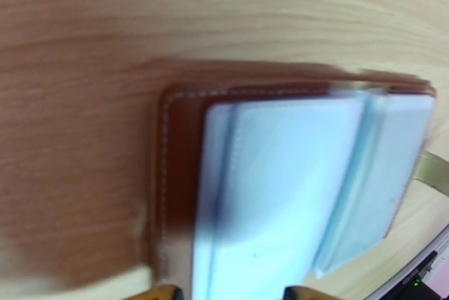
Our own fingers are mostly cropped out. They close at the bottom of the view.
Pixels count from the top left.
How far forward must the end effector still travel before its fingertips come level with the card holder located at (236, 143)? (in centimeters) Approx. 1.5 centimeters.
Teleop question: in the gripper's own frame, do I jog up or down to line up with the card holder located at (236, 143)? Up.
